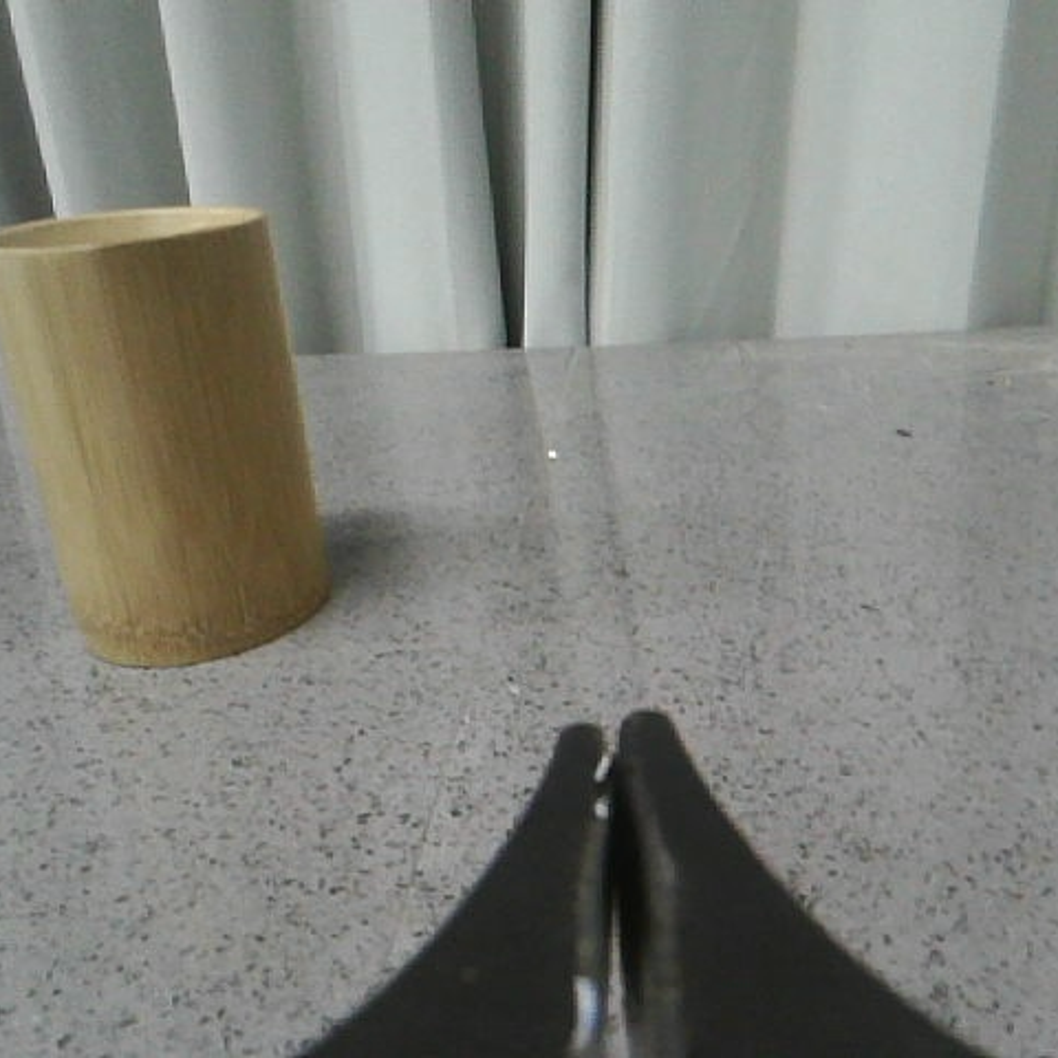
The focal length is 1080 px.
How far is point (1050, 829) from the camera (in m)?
0.25
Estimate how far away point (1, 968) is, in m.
0.22
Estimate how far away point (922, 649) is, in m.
0.32
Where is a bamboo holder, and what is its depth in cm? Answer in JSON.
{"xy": [137, 318], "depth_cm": 29.3}
